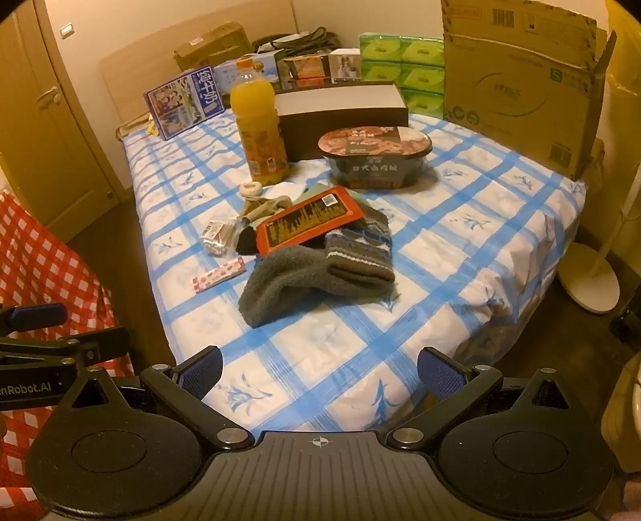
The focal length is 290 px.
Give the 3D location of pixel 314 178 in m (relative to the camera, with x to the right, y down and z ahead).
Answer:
(-0.011, -0.207, 0.604)

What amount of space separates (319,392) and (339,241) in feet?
0.623

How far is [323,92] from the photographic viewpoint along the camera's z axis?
0.733 m

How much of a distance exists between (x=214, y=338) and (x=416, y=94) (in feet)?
2.700

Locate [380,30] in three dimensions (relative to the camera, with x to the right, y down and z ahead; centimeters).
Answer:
(32.4, -131.2, 116.6)

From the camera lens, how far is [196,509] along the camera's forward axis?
1.37 inches

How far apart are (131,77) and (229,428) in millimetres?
2049

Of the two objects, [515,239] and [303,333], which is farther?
[515,239]

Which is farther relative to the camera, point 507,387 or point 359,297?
point 359,297

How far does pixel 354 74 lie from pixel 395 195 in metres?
0.587

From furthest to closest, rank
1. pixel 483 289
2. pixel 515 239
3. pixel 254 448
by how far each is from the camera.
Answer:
pixel 515 239, pixel 483 289, pixel 254 448

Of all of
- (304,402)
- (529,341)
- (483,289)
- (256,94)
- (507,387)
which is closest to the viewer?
(507,387)

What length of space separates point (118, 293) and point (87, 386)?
1402mm

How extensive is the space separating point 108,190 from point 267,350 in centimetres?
200.2

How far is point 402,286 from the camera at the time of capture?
0.396m

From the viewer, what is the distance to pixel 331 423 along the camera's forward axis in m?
0.301

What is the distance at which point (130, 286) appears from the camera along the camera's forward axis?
118.0 cm

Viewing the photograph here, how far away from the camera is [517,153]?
1.882 ft

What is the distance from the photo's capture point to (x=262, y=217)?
520 mm

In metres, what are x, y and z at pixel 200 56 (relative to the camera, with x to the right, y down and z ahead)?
(-0.683, -1.266, 1.275)

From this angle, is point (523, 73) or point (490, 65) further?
point (490, 65)

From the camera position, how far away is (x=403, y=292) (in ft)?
1.276

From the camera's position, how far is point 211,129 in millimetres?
940
